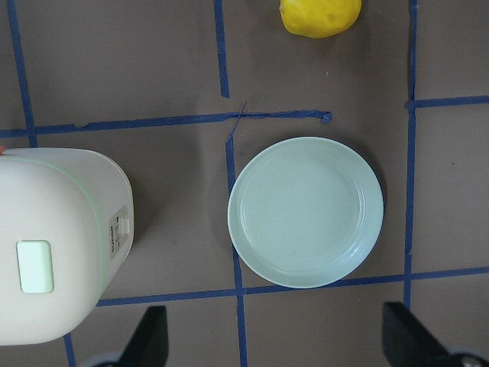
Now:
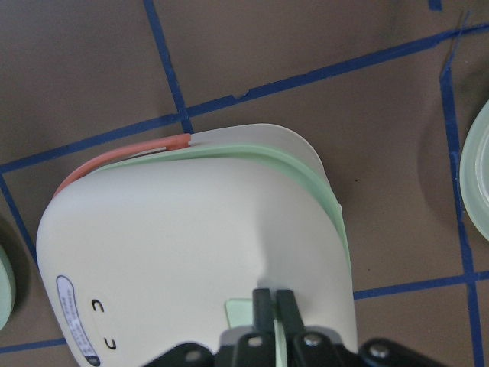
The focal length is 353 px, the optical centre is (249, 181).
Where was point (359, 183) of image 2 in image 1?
[164, 209]
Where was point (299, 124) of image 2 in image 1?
[124, 156]
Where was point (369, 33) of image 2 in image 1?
[180, 102]
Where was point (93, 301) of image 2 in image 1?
out of view
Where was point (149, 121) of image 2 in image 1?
[0, 131]
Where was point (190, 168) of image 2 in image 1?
out of view
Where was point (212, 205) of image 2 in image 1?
out of view
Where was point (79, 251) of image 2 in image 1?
out of view
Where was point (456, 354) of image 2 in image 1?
[227, 353]
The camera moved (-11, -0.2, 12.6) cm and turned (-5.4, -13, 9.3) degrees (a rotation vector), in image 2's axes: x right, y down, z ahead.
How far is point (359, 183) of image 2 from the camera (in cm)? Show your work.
Same point in image 1: (164, 209)
Lens distortion: small
Without the rotation = (164, 209) rotated by (5.4, 13, -9.3) degrees = (248, 182)
Disparity in x = 248 - 359 = -111 px
Pixels from centre = 248 - 249 = -1 px
Depth = (focal length · move right - pixels from centre · move ahead) / disparity = (353 · (-11) - (-1) · 12.6) / (-111) = (-3883 - (-12.6)) / (-111) = -3870.4 / (-111) = 34.9 cm
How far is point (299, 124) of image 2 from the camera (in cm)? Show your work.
Same point in image 1: (124, 156)
Lens distortion: small
Without the rotation = (124, 156) rotated by (5.4, 13, -9.3) degrees = (203, 138)
Disparity in x = 203 - 299 = -96 px
Pixels from centre = 203 - 249 = -46 px
Depth = (focal length · move right - pixels from centre · move ahead) / disparity = (353 · (-11) - (-46) · 12.6) / (-96) = (-3883 - (-579.6)) / (-96) = -3303.4 / (-96) = 34.4 cm
